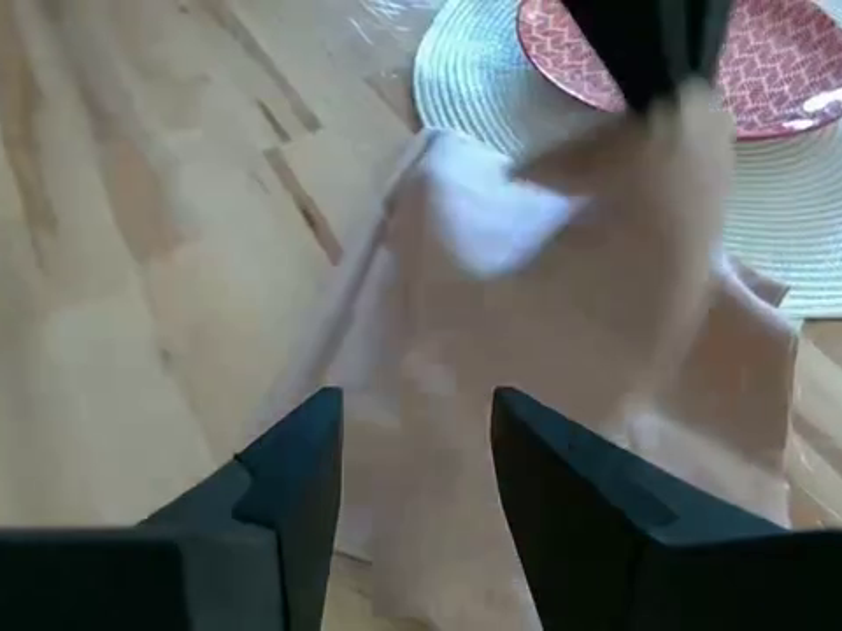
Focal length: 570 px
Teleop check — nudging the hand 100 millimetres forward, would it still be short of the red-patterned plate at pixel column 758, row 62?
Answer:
yes
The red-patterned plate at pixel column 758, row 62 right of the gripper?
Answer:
yes
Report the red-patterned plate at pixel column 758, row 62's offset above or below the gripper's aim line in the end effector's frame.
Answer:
83 millimetres up
